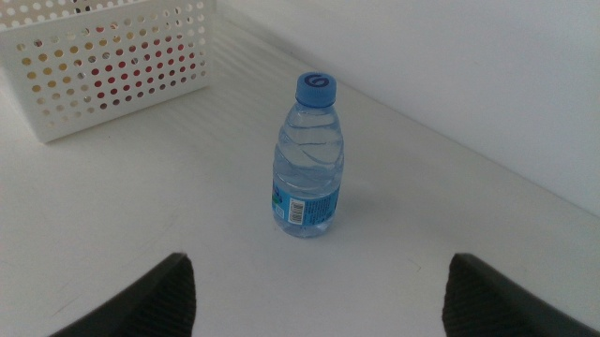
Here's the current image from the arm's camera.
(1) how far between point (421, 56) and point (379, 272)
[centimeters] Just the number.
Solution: 30.0
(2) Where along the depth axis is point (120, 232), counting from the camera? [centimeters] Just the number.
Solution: 40.9
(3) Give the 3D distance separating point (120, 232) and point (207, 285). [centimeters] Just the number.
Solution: 10.6
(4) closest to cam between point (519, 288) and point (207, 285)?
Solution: point (519, 288)
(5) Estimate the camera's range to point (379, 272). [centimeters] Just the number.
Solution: 39.8
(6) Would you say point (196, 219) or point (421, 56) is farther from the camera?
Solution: point (421, 56)
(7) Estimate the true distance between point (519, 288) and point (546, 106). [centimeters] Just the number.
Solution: 45.1
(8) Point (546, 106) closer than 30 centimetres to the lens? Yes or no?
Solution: no
